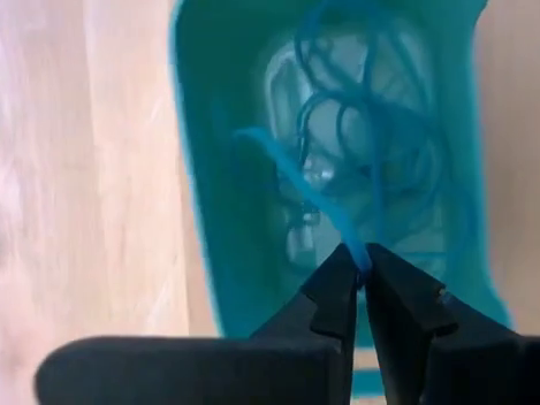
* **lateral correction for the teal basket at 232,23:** 5cm to the left
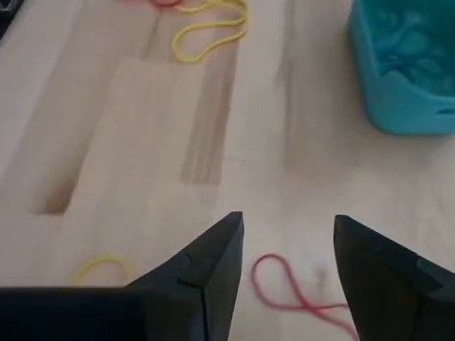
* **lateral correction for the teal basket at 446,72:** 15cm to the right
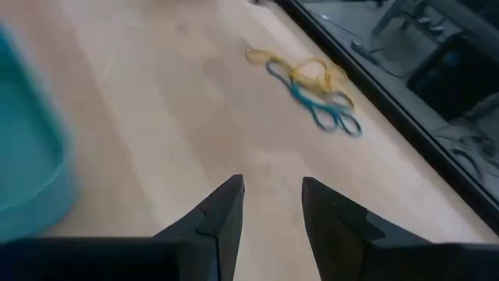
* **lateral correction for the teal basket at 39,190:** 11cm to the left
